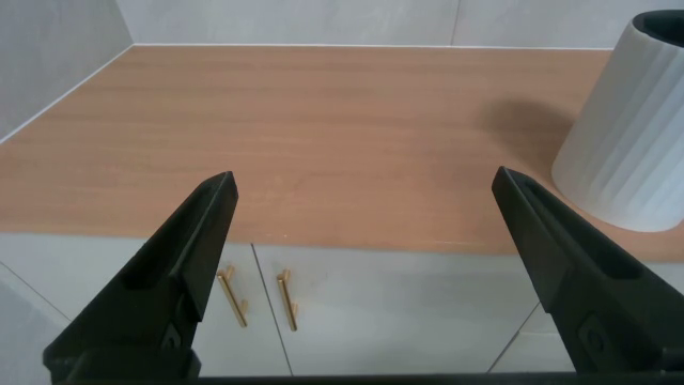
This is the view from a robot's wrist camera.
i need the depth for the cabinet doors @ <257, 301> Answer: Approximately 50.7 centimetres
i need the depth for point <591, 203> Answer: Approximately 39.1 centimetres
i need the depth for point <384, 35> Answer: Approximately 78.8 centimetres
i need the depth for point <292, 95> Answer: Approximately 62.9 centimetres
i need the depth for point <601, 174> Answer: Approximately 37.0 centimetres
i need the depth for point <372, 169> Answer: Approximately 47.4 centimetres
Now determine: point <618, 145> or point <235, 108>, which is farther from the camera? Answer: Point <235, 108>
